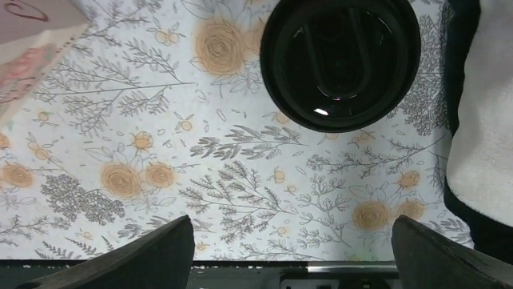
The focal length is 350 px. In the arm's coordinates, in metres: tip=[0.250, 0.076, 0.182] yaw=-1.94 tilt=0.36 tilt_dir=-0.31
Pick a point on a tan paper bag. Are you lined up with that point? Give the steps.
Tan paper bag: at (18, 24)
Going straight down, the gripper lands at: (298, 98)
Offset right in the image: about -0.171 m
Offset up in the image: about 0.069 m
Image right, in the arm's axes = (cos(yaw), sin(yaw)) = (cos(-1.94), sin(-1.94)) = (-0.361, -0.933)
Image up, in the arm's axes = (-sin(yaw), cos(yaw)) = (0.933, -0.361)
Move = offset right * image right + offset up * image up = -0.171 * (-0.361, -0.933) + 0.069 * (0.933, -0.361) = (0.126, 0.135) m
New position = tip + move = (0.250, 0.076) + (0.126, 0.135) = (0.376, 0.211) m
Distance to move = sqrt(0.126^2 + 0.135^2) = 0.185 m
Lined up (within 0.02 m)? 0.185 >= 0.02, so no
